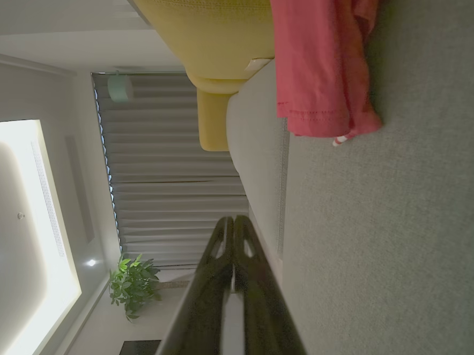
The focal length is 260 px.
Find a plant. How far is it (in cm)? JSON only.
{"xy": [134, 280], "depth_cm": 347.7}
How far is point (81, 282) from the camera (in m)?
3.64
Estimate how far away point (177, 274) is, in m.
4.25
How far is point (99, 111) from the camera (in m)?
3.64
